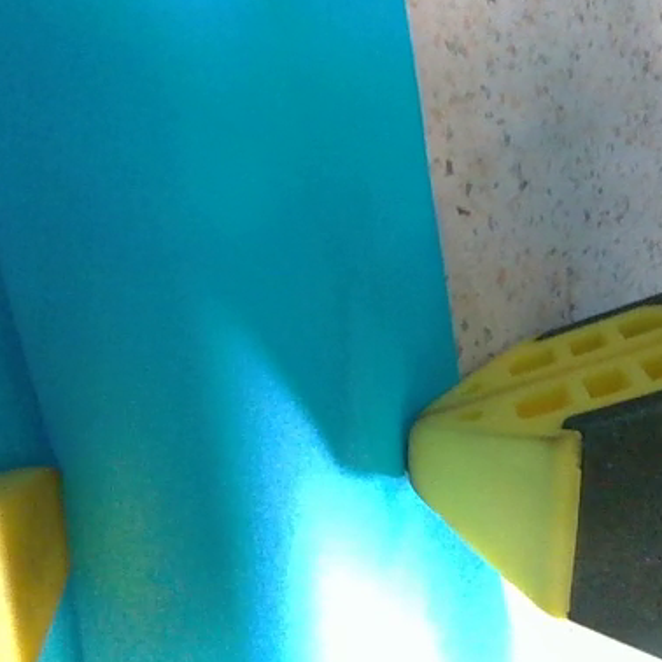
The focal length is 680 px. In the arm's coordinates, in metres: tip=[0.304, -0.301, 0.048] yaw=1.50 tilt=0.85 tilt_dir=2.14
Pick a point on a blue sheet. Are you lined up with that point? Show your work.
Blue sheet: pixel (186, 95)
Spot straight below the gripper: (302, 464)
Offset right in the image ≈ -0.023 m
Offset up in the image ≈ 0.057 m
Image right, in the arm's axes = (cos(yaw), sin(yaw)) = (cos(1.50), sin(1.50)) = (0.071, 0.997)
Image up, in the arm's axes = (-sin(yaw), cos(yaw)) = (-0.997, 0.071)
Move = offset right × image right + offset up × image up = -0.023 × (0.071, 0.997) + 0.057 × (-0.997, 0.071) = (-0.058, -0.019) m
Goal = tip + move = (0.304, -0.301) + (-0.058, -0.019) = (0.246, -0.320) m
Length of the move = √((-0.058)² + (-0.019)²) = 0.061 m
Lined up (within 0.02 m)? 0.061 ≥ 0.02, so no
